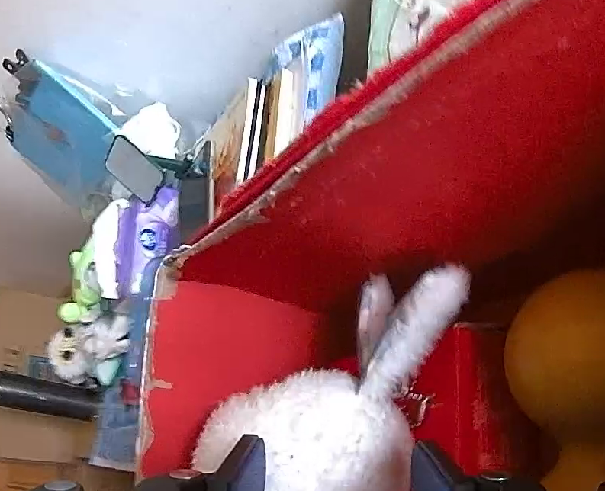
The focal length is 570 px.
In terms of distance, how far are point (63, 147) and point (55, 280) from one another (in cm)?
83.7

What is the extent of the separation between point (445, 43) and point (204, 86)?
688mm

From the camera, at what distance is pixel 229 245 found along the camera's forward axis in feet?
0.688

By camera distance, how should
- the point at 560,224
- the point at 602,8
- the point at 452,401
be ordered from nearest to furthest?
the point at 602,8
the point at 560,224
the point at 452,401

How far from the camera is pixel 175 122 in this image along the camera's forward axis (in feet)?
2.521

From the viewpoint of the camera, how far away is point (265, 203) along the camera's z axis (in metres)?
0.182

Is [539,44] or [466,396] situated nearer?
[539,44]

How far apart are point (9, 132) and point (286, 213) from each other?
83.8 cm

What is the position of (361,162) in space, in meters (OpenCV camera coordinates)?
(0.016, -0.023, 0.158)

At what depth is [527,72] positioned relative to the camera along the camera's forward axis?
0.389 feet

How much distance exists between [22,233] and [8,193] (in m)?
0.213

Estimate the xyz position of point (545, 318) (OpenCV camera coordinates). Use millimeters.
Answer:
(72, 20, 156)

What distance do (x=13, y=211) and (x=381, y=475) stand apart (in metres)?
1.251

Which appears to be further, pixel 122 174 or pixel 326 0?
pixel 122 174

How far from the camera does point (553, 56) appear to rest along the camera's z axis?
11.3 centimetres

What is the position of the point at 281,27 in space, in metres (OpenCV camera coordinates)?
(-0.027, -0.263, 0.649)

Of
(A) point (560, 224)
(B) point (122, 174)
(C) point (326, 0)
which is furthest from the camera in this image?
(B) point (122, 174)

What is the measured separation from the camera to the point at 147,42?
68.7cm

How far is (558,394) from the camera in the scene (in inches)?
5.88

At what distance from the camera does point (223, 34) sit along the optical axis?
2.198 ft

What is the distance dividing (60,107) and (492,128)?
0.726m

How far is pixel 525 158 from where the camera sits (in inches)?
5.72

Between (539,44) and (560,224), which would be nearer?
(539,44)
